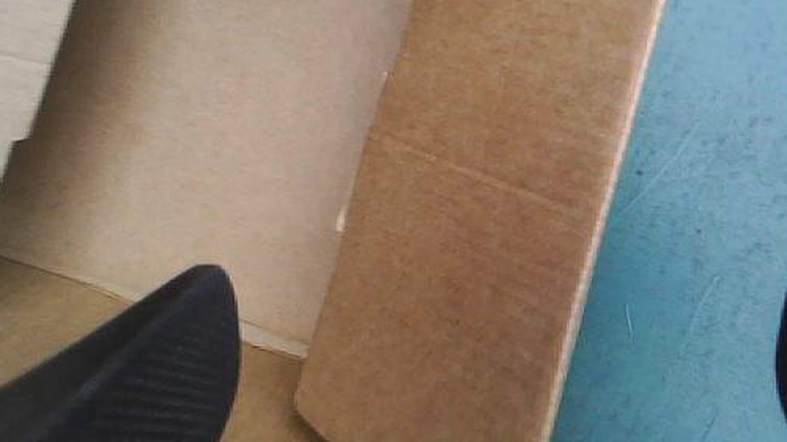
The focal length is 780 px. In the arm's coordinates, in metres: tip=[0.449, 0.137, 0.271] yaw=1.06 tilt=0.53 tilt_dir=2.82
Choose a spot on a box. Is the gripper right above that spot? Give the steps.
Box: at (347, 77)
Going straight down, the gripper lands at: (547, 270)
Offset right in the image ≈ -0.078 m
Offset up in the image ≈ 0.073 m
Image right, in the arm's axes = (cos(yaw), sin(yaw)) = (cos(1.06), sin(1.06)) = (0.489, 0.872)
Image up, in the arm's axes = (-sin(yaw), cos(yaw)) = (-0.872, 0.489)
Move = offset right × image right + offset up × image up = -0.078 × (0.489, 0.872) + 0.073 × (-0.872, 0.489) = (-0.102, -0.032) m
New position = tip + move = (0.449, 0.137) + (-0.102, -0.032) = (0.347, 0.105) m
Distance to move = √((-0.102)² + (-0.032)²) = 0.107 m
Lined up (within 0.02 m)? 0.107 ≥ 0.02, so no
